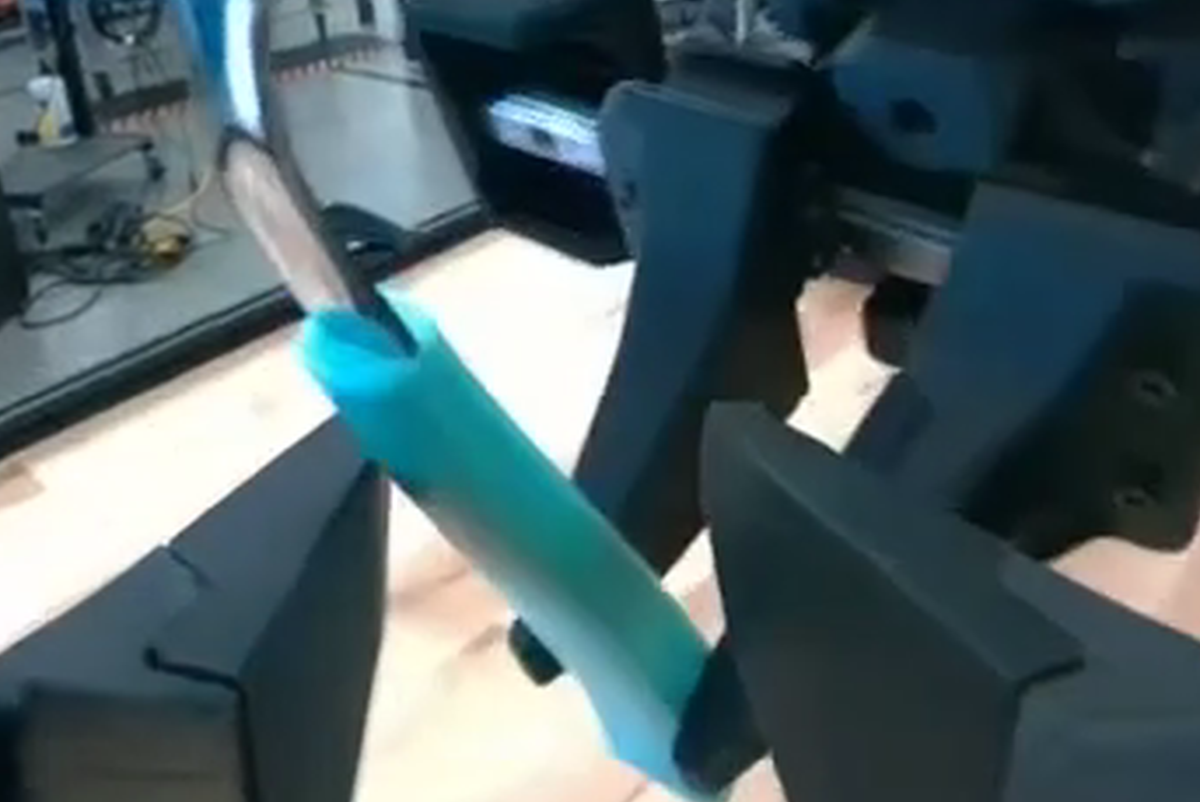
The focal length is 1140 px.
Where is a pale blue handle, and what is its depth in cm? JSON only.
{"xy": [432, 429], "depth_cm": 9.2}
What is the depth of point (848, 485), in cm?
8.5
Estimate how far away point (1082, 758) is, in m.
0.053
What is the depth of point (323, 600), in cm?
7.4
